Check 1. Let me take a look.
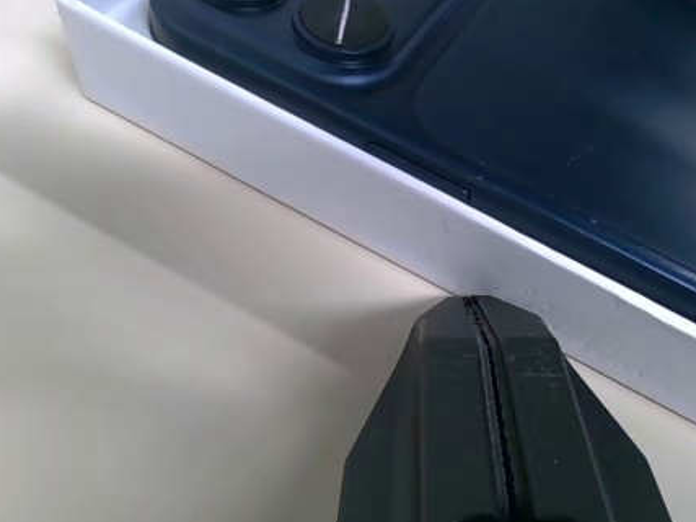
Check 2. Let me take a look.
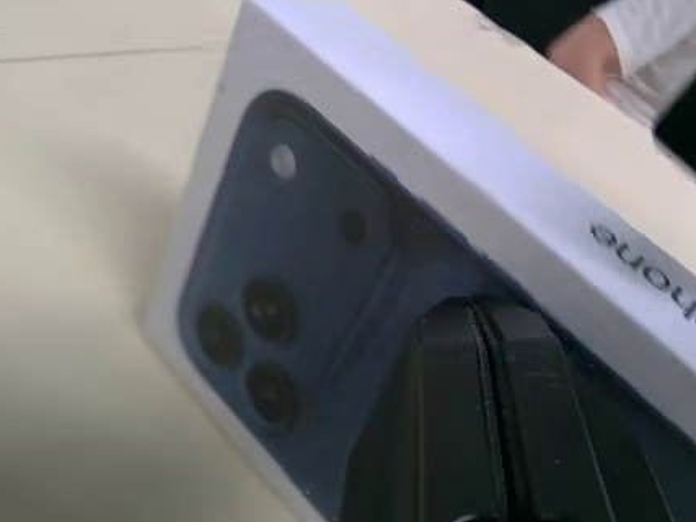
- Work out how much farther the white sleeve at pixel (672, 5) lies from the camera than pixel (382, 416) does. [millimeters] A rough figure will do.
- 842 millimeters
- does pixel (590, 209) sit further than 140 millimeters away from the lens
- nope
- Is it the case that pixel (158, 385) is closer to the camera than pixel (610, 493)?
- nope
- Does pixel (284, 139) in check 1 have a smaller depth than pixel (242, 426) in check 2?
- yep
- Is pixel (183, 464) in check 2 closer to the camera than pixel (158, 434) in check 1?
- nope
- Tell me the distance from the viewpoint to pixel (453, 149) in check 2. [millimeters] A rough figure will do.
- 105 millimeters
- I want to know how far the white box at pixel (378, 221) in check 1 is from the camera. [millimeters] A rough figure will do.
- 98 millimeters
